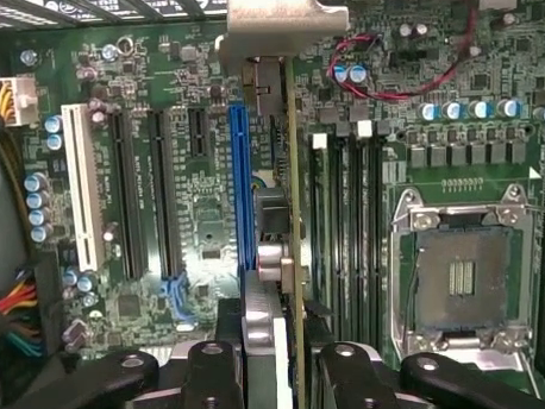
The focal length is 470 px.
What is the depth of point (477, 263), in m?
0.251
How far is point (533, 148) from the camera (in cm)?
24.2
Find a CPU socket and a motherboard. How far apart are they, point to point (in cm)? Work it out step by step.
CPU socket: pixel (461, 256), depth ≈ 25.0 cm
Motherboard: pixel (432, 252), depth ≈ 25.0 cm
Offset across the image ≈ 1.6 cm
Depth offset = 25.0 - 25.0 = 0.0 cm
Distance = sqrt(offset across the image^2 + depth offset^2) = sqrt(1.6^2 + 0.0^2) = 1.6 cm
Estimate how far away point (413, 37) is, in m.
0.228
